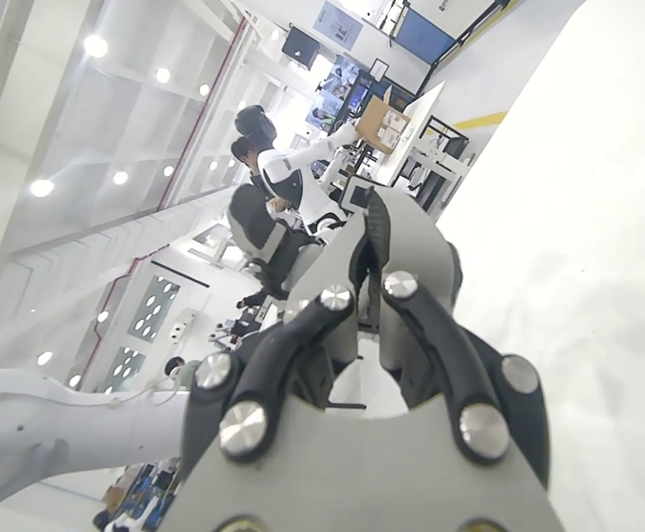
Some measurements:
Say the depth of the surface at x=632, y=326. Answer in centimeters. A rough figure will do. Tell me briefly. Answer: The surface at x=632, y=326 is at a depth of 18 centimeters.
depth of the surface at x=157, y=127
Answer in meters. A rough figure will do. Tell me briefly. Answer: The camera is separated from the surface at x=157, y=127 by 4.67 meters.
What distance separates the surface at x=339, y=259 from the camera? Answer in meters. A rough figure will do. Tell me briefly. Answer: Relative to the camera, the surface at x=339, y=259 sits at a depth of 0.11 meters.
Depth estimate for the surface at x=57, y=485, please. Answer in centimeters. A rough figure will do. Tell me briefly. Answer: The surface at x=57, y=485 lies at roughly 521 centimeters from the camera.
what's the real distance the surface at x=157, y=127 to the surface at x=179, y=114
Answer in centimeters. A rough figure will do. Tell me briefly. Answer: The distance from the surface at x=157, y=127 to the surface at x=179, y=114 is 39 centimeters.
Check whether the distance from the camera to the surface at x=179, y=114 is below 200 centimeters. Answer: no
